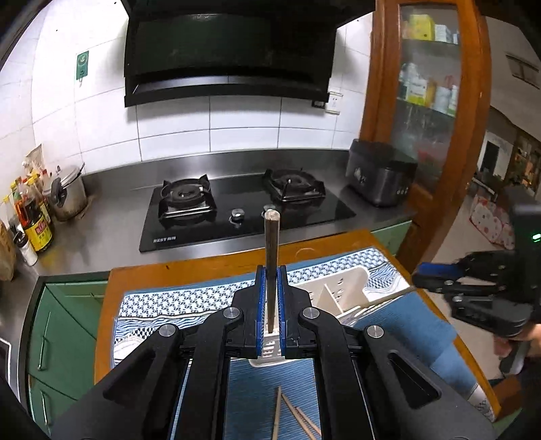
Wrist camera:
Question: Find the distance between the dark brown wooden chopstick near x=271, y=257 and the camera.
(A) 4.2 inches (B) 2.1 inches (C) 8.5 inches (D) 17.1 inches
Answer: A

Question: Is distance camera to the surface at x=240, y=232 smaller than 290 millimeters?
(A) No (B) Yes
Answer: A

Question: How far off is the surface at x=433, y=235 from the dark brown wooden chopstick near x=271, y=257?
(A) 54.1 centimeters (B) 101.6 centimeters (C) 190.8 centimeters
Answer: B

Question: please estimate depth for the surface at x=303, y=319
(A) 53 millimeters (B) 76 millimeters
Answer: B

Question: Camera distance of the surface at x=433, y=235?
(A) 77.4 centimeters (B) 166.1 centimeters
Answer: A

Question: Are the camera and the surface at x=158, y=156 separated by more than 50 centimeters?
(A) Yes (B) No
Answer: A

